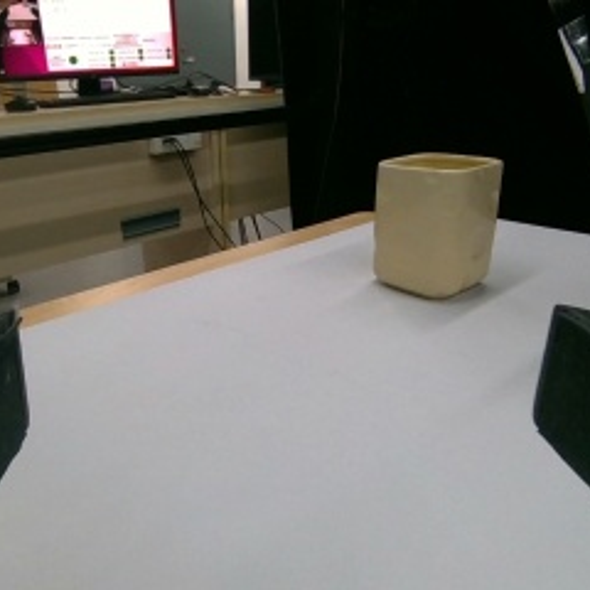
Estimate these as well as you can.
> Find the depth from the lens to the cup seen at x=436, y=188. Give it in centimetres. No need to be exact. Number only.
42
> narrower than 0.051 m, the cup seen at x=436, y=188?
No.
